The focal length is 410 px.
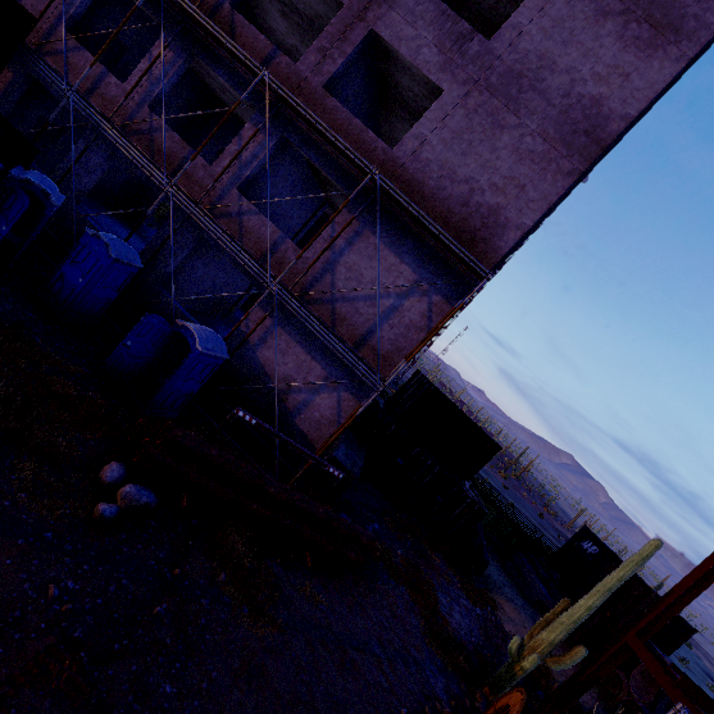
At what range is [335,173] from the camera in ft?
40.6

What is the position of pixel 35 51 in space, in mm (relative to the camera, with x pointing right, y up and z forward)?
(-10397, 9882, 12793)

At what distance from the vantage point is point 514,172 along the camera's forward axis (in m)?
11.9

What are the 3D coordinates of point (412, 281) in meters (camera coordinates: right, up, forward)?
(1.64, 2.29, 12.32)

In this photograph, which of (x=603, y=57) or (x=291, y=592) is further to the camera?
(x=603, y=57)

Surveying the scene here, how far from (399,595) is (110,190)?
21.7 m

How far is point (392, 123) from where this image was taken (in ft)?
57.9

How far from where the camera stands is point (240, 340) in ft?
42.2

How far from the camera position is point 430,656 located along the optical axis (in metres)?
11.0

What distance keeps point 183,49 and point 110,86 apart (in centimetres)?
268

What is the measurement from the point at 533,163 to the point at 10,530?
46.4 ft

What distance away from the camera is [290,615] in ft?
27.1

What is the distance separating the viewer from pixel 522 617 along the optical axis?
18.7 m

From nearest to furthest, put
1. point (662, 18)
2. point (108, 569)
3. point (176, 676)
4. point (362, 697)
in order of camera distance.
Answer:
1. point (176, 676)
2. point (108, 569)
3. point (362, 697)
4. point (662, 18)

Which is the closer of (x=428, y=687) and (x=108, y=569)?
(x=108, y=569)

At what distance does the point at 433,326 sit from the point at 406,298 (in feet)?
3.82

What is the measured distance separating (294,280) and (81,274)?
18.5ft

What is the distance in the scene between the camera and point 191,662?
599 centimetres

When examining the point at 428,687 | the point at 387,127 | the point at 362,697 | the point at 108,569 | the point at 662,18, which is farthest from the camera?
the point at 387,127

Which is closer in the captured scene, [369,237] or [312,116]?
[312,116]

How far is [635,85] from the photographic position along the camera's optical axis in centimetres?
1158

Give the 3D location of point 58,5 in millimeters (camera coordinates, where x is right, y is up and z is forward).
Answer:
(-9720, 11454, 12896)

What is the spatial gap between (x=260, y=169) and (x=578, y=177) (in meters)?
9.85
